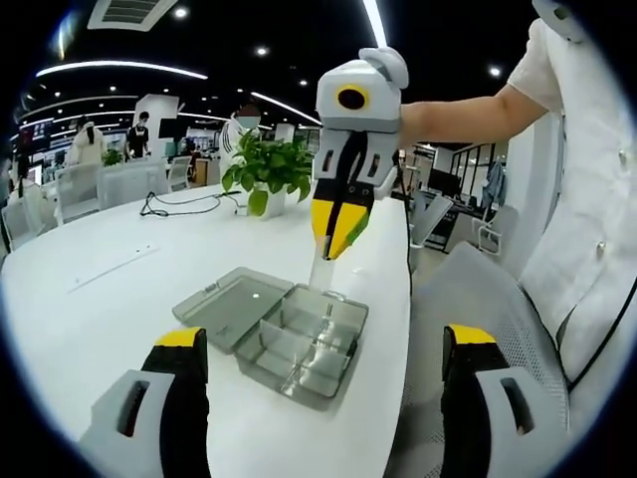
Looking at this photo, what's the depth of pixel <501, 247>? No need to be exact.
Roughly 67 in.
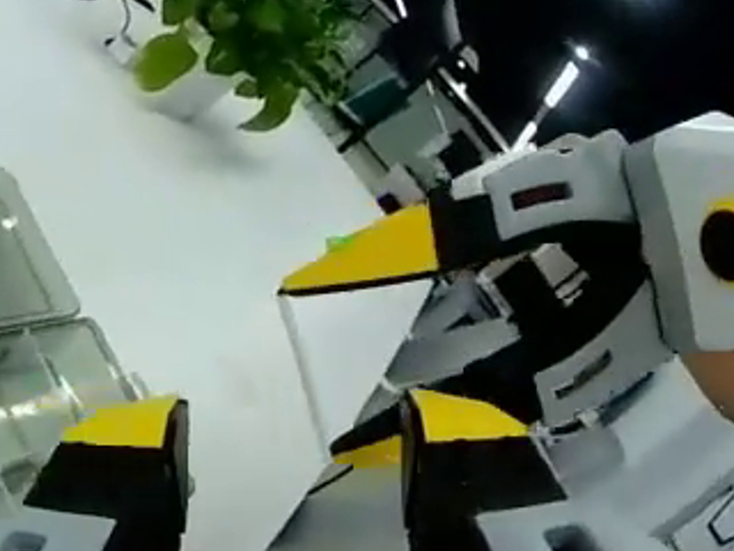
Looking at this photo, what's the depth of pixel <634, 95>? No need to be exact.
Roughly 146 in.
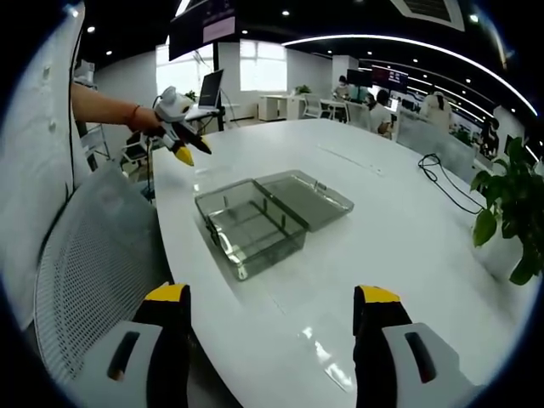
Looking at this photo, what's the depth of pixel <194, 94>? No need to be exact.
Roughly 103 in.
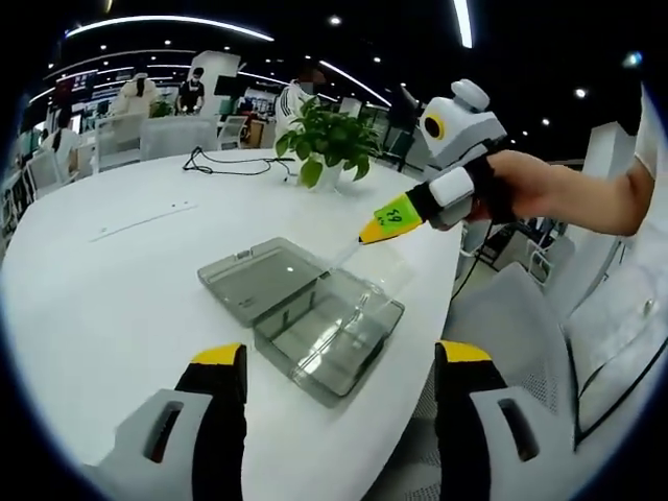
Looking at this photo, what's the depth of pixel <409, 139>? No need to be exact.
Roughly 73 in.
